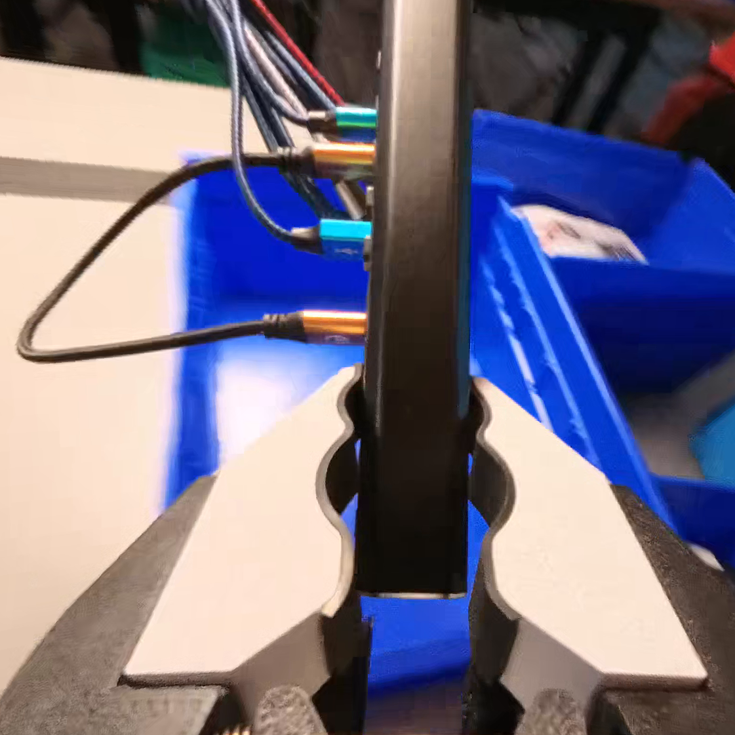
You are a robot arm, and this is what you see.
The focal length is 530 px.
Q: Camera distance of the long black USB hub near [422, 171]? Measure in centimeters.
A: Close to 13.2 cm.
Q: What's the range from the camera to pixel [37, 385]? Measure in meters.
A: Maybe 0.340 m.
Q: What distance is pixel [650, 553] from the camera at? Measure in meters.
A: Pixel [650, 553] sits about 0.074 m away.
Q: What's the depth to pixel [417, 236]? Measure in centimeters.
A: I'd say 12.7 cm.
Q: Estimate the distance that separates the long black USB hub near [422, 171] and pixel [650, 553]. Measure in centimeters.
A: That's roughly 9.9 cm.
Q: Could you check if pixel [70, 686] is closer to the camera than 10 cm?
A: yes
